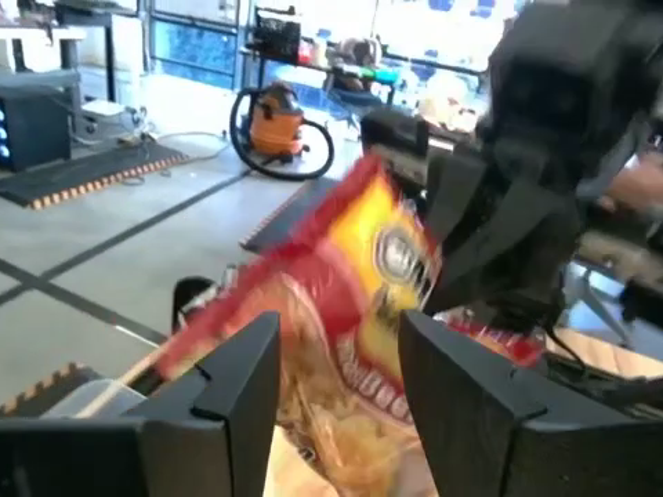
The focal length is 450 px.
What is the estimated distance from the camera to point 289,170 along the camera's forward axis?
11.662 ft

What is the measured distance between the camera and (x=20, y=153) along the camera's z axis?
109.77 inches

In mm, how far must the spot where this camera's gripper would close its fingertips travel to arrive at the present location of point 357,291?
47

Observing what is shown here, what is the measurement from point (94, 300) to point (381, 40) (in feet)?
11.085

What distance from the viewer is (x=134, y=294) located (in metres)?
1.955

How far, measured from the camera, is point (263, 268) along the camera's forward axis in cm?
15.5

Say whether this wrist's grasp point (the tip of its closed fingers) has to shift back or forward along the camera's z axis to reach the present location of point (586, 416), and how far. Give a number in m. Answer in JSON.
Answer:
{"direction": "back", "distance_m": 0.049}

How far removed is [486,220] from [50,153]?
348.5cm

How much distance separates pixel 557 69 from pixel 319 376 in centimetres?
15.4

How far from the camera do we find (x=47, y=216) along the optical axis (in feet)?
7.975

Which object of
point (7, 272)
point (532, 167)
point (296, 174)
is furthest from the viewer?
point (296, 174)

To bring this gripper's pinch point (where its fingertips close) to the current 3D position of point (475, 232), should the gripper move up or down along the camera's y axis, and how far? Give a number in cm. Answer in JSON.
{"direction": "up", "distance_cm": 2.7}

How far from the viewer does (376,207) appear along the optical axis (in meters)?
0.165

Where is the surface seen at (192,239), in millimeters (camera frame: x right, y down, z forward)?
(-794, -51, 2499)

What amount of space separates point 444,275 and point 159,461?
0.551 feet

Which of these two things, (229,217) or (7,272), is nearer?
(7,272)

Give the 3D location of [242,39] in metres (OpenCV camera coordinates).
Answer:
(-0.821, -1.914, 4.043)

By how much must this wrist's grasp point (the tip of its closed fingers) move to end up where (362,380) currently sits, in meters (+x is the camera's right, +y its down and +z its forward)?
(0.009, 0.024, 0.042)

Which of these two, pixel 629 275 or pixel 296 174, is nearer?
pixel 629 275

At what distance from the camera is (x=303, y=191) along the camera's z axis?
3428 millimetres

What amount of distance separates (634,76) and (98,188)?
124.83 inches

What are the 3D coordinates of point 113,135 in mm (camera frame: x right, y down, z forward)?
(-1811, -937, 3584)

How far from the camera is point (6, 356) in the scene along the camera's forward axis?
150.5cm

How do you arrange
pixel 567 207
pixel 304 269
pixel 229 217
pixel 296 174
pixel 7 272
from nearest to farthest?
pixel 304 269, pixel 567 207, pixel 7 272, pixel 229 217, pixel 296 174

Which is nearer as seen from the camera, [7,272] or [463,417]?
[463,417]

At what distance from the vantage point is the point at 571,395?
0.221 ft

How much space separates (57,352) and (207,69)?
3405 millimetres
